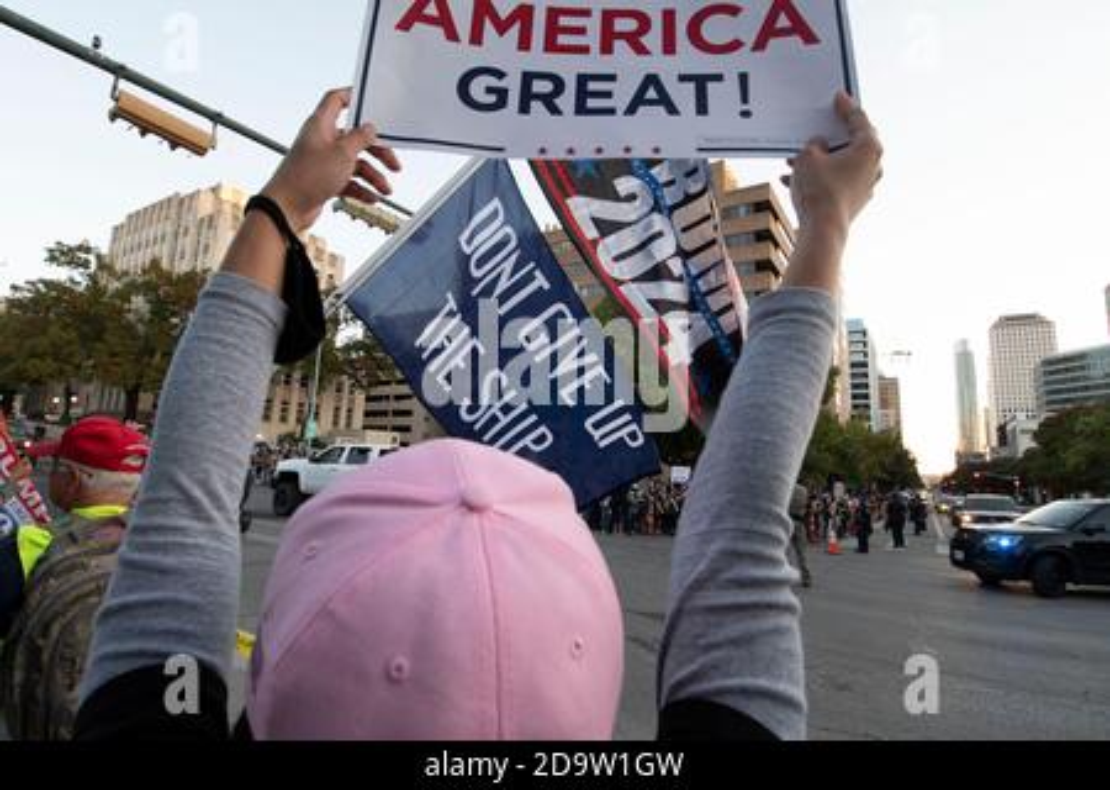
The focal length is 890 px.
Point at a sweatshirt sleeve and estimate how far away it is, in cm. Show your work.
Pixel: (748, 527)
Opposite edges: (723, 704), (788, 290)
Size in pixels = √((788 − 723)² + (704 − 290)²) = 419 px
Real size ≈ 31.3 cm
Depth = focal length × real size / size in pixels = 890 × 31.3 / 419 = 66.5 cm
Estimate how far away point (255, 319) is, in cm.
72.3
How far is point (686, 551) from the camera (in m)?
0.690
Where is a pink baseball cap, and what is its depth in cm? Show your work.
Pixel: (440, 608)
Opposite edges: (262, 623), (612, 593)
Size in pixels = √((612 − 262)² + (623 − 593)²) = 351 px
Real size ≈ 20.6 cm
Depth = focal length × real size / size in pixels = 890 × 20.6 / 351 = 52.2 cm
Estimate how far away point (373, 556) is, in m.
0.522
